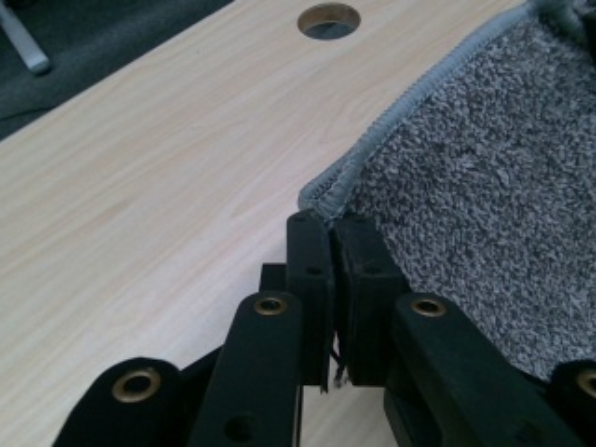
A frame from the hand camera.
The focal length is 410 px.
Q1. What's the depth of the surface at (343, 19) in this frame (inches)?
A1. It's about 12.9 inches away.

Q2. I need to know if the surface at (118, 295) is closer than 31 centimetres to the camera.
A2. Yes.

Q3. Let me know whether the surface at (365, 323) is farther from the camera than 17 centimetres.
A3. No.

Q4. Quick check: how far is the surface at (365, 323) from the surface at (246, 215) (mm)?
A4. Around 164 millimetres, point to point.

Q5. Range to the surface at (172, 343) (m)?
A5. Depth: 0.196 metres.

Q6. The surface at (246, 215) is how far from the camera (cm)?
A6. Close to 23.2 centimetres.

